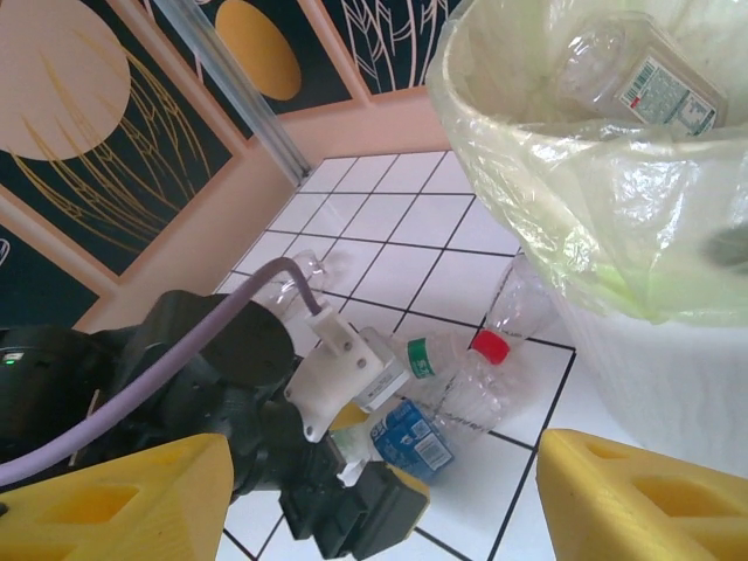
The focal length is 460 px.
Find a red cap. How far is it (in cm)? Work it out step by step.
Position in the image: (491, 346)
Edge pixels: (477, 335), (505, 357)
Size in the image = √((505 - 477)² + (357 - 335)²) = 36 px
Actual size ≈ 3.2 cm
Distance = focal length · actual size / size in the image = 460 · 3.2 / 36 = 40.9 cm
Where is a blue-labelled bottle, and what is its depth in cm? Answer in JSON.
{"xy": [411, 438], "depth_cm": 37.1}
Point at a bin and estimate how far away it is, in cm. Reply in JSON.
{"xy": [608, 234], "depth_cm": 14.0}
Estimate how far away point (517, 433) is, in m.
0.40
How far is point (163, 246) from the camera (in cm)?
81.0
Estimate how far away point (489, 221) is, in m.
0.58
